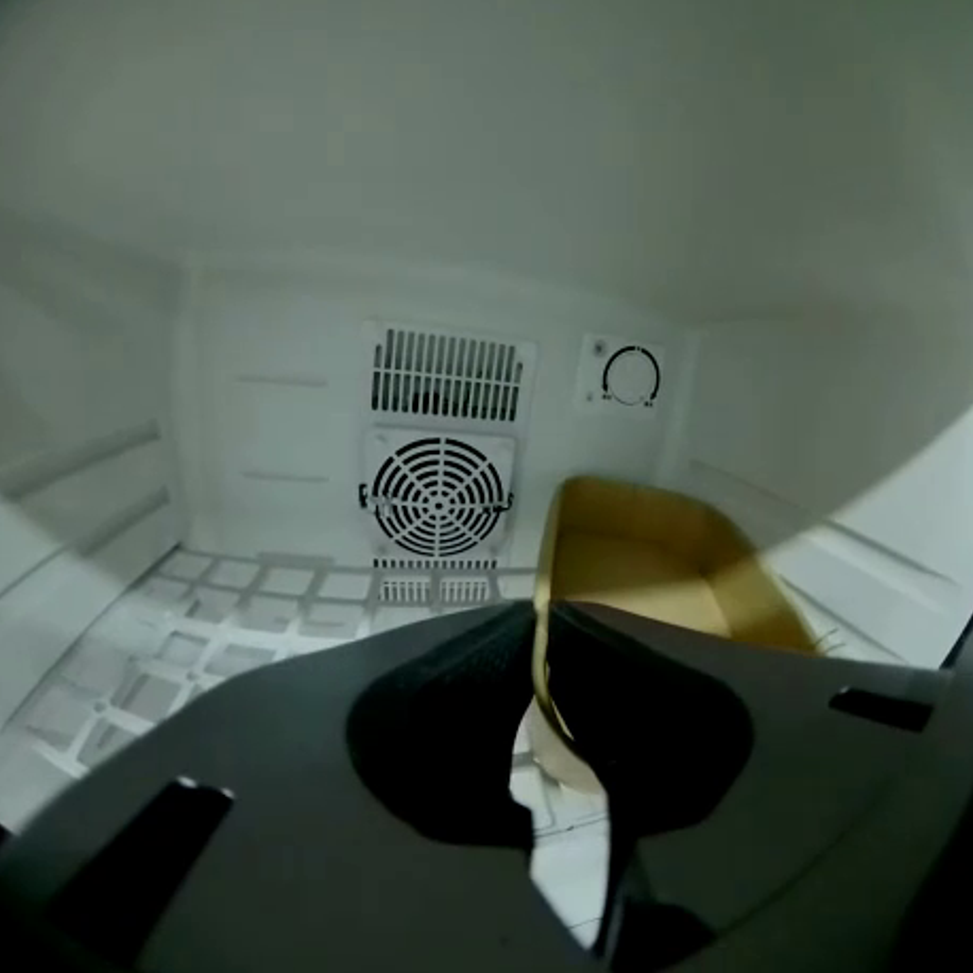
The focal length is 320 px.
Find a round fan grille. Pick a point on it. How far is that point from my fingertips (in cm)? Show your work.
Where the fingertips would meet: at (555, 587), depth ~ 11.0 cm
Round fan grille: at (438, 500), depth ~ 19.6 cm
Forward = object depth - fingertip depth = 19.6 - 11.0 = 8.6 cm
Right of the fingertips ~ -6.8 cm
Down from the fingertips ~ -1.5 cm
Distance = sqrt(forward**2 + right**2 + down**2) = sqrt(8.6**2 + (-6.8)**2 + (-1.5)**2) = 11.1 cm
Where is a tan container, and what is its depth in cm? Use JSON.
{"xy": [651, 553], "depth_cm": 20.7}
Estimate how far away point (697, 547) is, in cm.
20.4
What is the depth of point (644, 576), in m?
0.18
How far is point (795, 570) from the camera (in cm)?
14.0
